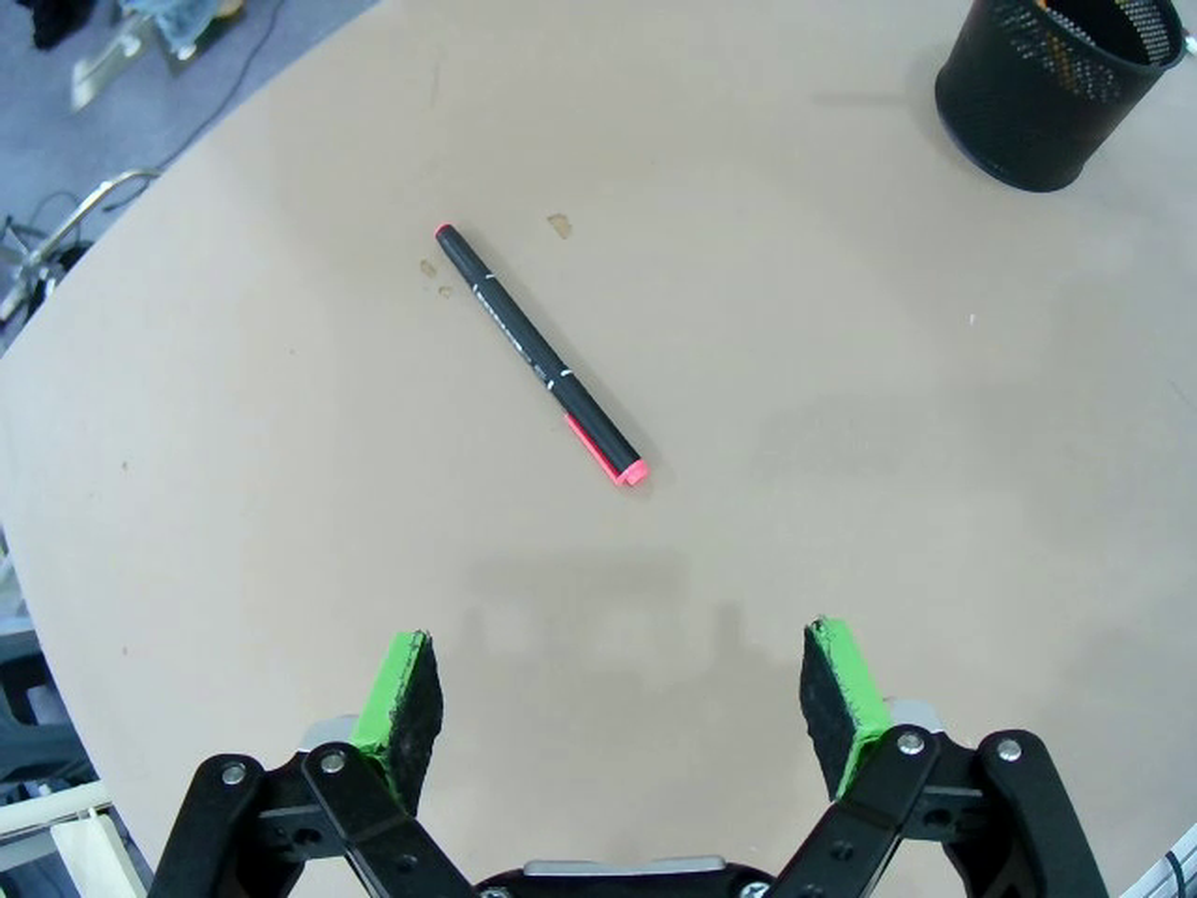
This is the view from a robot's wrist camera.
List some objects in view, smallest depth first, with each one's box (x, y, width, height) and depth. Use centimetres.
- black mesh pen holder: [935, 0, 249, 191]; 18.4 cm
- black and pink marker: [436, 224, 213, 262]; 24.2 cm

